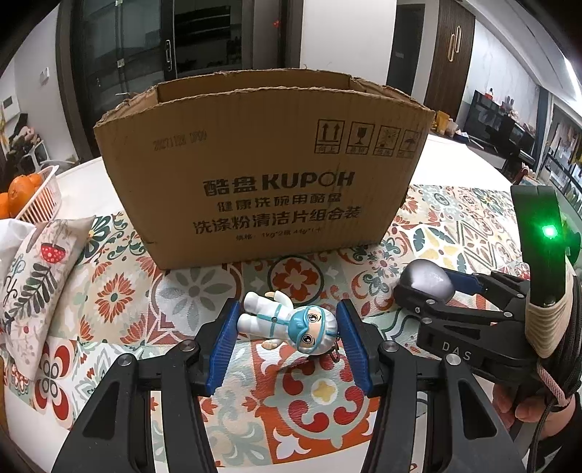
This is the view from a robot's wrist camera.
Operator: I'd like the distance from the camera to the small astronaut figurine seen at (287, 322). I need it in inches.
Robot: 4.2 in
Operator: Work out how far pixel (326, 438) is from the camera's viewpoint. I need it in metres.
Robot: 0.110 m
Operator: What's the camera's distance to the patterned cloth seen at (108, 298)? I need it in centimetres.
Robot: 16.7 cm
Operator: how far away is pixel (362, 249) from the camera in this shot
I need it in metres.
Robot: 0.223 m
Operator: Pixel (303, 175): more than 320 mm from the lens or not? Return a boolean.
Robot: false
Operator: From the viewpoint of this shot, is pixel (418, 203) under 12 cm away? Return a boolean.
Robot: false
